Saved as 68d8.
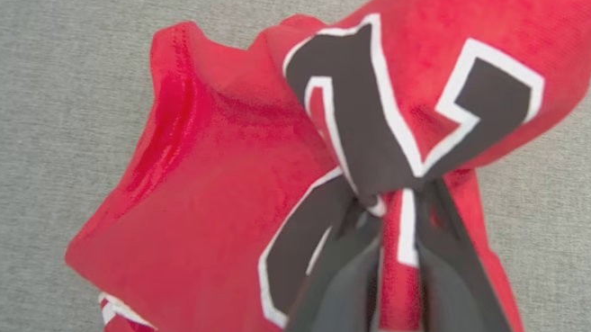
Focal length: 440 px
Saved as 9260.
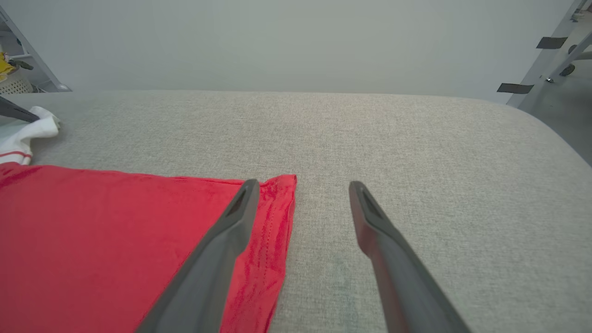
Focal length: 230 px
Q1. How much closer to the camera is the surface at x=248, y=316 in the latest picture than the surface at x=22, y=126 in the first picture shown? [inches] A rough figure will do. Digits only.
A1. 5

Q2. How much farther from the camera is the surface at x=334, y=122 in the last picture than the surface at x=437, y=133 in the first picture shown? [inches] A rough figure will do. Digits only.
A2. 7

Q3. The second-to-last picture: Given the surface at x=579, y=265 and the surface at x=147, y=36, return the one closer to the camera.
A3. surface at x=579, y=265

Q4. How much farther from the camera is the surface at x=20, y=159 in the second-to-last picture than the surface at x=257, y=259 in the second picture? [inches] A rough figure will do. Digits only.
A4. 4

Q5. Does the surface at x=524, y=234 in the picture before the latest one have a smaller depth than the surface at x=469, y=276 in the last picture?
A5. no

